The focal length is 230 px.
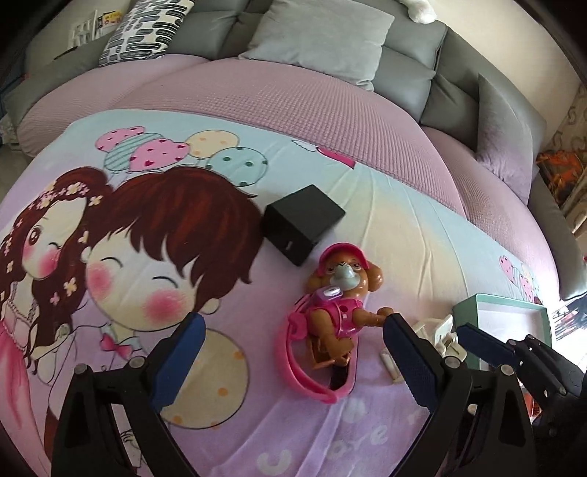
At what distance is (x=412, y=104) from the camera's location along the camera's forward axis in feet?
1.957

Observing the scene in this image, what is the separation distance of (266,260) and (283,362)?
2.78 inches

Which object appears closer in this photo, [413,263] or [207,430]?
[207,430]

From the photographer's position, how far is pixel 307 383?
0.107 meters

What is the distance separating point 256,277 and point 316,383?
77 mm

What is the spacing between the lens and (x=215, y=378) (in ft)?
0.364

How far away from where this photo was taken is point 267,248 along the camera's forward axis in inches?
6.30

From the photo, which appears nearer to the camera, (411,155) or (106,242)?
(106,242)

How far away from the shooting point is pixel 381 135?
338 millimetres

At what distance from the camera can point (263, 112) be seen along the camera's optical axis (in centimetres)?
29.1

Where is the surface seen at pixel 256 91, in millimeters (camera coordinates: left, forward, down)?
(64, 328, -291)

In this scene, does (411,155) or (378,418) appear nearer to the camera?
(378,418)

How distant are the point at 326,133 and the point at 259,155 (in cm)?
14.1

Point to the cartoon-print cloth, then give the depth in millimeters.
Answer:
[121,257], 125 millimeters

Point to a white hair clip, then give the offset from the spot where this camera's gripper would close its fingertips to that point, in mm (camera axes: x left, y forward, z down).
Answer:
(440, 330), offset (-89, -21, 12)

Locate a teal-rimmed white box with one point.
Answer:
(514,323)

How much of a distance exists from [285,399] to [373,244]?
0.461 feet

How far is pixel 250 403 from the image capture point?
0.355 ft

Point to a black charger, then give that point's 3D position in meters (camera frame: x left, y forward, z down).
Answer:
(302,224), at (-0.006, 0.145, -0.019)

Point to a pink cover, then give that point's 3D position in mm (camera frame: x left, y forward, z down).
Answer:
(312, 109), at (-33, 324, -240)

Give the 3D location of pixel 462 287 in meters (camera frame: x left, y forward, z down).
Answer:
(-0.182, 0.190, 0.037)

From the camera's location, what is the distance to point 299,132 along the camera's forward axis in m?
0.282
